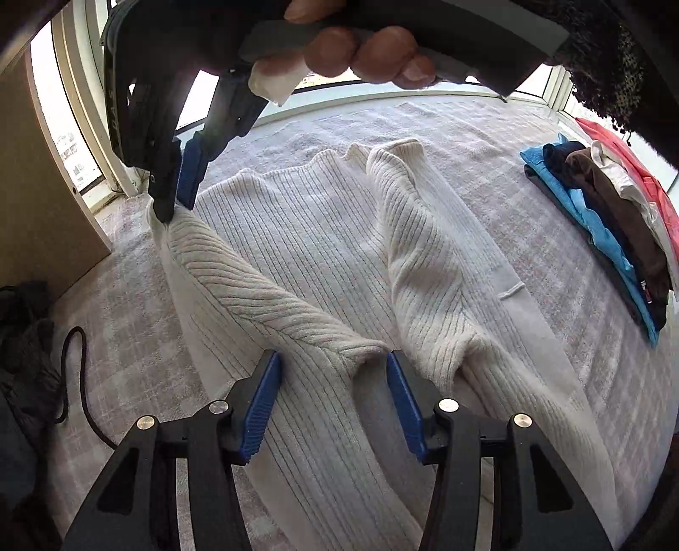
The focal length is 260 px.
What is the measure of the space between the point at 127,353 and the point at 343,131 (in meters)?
0.299

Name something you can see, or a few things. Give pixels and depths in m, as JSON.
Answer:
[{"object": "pale checked blanket", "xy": [488, 140], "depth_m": 0.286}, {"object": "white ribbed sweater", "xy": [297, 237], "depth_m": 0.179}]

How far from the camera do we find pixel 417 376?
93 millimetres

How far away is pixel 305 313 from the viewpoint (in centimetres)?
12.7

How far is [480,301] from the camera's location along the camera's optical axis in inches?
6.08

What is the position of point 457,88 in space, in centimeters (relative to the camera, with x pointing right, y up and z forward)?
(27.7, 45.5, 41.4)

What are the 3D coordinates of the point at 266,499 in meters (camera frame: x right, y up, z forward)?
(-0.034, -0.104, 0.096)

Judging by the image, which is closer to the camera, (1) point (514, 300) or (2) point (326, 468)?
(2) point (326, 468)

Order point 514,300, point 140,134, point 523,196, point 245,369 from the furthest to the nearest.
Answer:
point 523,196 > point 514,300 > point 245,369 > point 140,134

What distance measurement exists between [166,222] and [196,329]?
73 millimetres

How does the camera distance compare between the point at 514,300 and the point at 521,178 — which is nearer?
the point at 514,300

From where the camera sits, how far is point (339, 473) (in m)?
0.097

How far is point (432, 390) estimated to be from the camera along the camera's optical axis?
8.4cm

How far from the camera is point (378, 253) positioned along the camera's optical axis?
172mm

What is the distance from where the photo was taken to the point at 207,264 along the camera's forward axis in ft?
0.433

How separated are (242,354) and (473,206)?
217mm

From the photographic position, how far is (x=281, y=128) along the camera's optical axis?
0.266 meters
